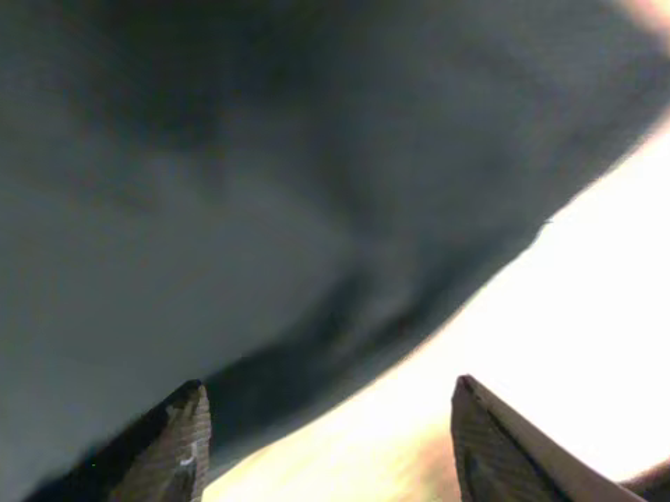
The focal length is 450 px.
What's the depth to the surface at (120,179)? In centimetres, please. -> ~12.4 centimetres
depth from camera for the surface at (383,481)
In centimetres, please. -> ~18.8 centimetres
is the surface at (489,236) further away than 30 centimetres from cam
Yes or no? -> no
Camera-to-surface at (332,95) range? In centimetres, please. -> ~11.0 centimetres
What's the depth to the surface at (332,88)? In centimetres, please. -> ~10.9 centimetres
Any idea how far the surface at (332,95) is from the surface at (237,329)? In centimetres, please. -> ~8.2 centimetres
